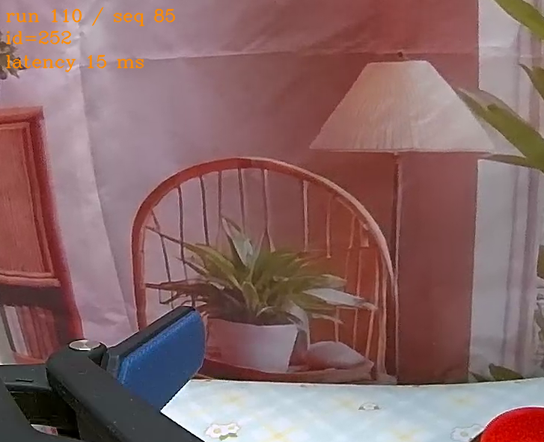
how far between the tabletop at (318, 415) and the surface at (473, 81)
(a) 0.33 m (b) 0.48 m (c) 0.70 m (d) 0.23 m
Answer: b
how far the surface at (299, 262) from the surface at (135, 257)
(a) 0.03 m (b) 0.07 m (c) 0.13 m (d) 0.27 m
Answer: d
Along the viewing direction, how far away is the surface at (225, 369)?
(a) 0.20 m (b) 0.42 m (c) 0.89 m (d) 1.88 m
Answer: c
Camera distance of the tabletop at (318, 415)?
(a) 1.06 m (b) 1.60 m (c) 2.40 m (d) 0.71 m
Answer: d
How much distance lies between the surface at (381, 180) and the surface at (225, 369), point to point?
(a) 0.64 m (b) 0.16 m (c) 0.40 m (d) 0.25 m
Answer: c
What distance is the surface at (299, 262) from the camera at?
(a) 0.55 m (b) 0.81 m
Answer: b
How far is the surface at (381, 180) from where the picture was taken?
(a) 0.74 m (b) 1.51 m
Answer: a
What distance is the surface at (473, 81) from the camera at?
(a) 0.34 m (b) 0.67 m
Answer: b
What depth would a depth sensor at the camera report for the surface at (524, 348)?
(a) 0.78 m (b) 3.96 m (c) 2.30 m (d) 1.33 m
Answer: a
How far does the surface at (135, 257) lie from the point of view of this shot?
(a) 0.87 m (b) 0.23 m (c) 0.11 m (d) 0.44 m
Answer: a
